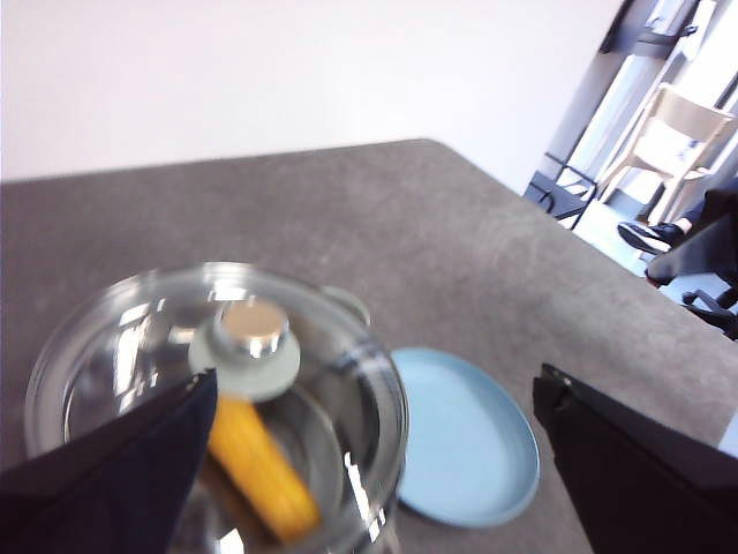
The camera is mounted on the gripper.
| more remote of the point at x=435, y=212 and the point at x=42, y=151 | The point at x=435, y=212. |
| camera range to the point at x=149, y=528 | 9.9 centimetres. |
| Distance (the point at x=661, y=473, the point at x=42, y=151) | 78.2 centimetres. |
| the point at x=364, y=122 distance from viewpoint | 104.1 centimetres. |
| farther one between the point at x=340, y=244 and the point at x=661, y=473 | The point at x=340, y=244. |
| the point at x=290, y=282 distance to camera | 44.8 centimetres. |
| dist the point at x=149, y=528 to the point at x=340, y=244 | 67.9 centimetres. |
